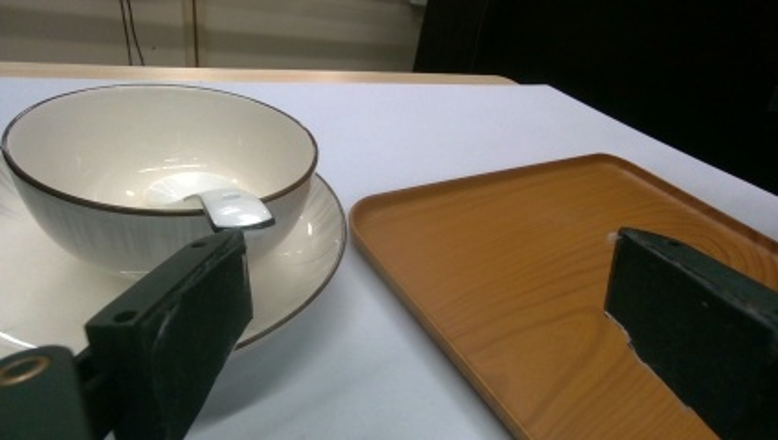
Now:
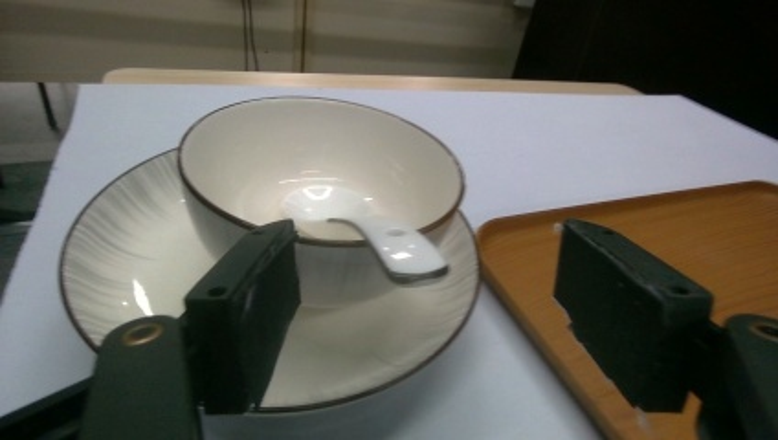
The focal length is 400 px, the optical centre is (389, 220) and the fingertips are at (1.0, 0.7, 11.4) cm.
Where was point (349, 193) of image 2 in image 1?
[217, 178]
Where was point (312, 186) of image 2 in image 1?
[179, 173]
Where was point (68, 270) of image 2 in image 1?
out of view
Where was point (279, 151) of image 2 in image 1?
[138, 139]
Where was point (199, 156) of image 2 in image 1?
[33, 146]
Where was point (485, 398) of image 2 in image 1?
[353, 351]
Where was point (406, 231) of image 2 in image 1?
[242, 195]
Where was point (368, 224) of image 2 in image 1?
[210, 193]
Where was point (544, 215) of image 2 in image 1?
[417, 189]
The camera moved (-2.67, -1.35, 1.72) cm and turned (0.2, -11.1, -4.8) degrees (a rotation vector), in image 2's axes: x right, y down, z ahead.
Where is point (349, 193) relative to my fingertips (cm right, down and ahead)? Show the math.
Same point in image 1: (217, 178)
Lens distortion: small
Corrected for the turn = (217, 178) rotated by (-0.2, 11.1, 4.8) degrees = (306, 172)
Shift in x = 306 - 349 = -43 px
Pixels from centre = 306 - 389 = -83 px
Depth = (focal length * move right - pixels from centre * move ahead) / shift = (400 * (-2.67) - (-83) * 1.72) / (-43) = (-1068 - (-142.76)) / (-43) = -925.24 / (-43) = 21.5 cm
Right of the camera = (x - centre x) * depth / focal length = (349 - 389) * 21.5 / 400 = -2.1 cm
Down from the camera = (y - centre y) * depth / focal length = (193 - 220) * 21.5 / 400 = -1.5 cm
From the fingertips = (right, down, depth) - fingertips = (-2.1, -1.5, 21.5) - (1.0, 0.7, 11.4) = (-3.1, -2.2, 10.1) cm
Would the fingertips close on that exact spot? no
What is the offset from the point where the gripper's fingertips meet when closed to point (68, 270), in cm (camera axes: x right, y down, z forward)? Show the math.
Same point in image 1: out of view, so can't triangulate
Depth ≈ 15.1 cm
Right of the camera ≈ -12.3 cm
Down from the camera ≈ 1.9 cm
From the fingertips = (right, down, depth) - fingertips = (-12.3, 1.9, 15.1) - (1.0, 0.7, 11.4) = (-13.3, 1.2, 3.7) cm
Would the fingertips close on that exact spot? no
